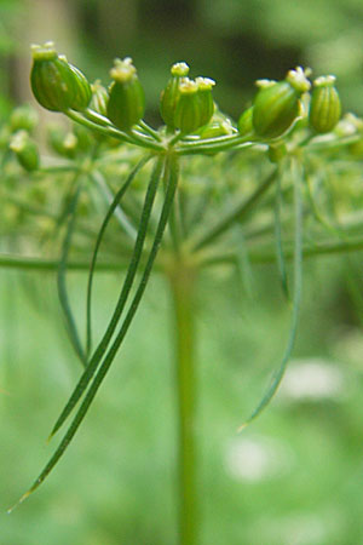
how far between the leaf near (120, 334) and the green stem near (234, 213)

1.9 cm

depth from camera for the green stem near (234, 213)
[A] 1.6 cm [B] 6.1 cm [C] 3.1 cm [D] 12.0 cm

B

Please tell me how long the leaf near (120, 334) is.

1.7 cm

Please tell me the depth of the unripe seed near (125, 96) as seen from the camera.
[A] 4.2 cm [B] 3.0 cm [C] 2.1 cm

A

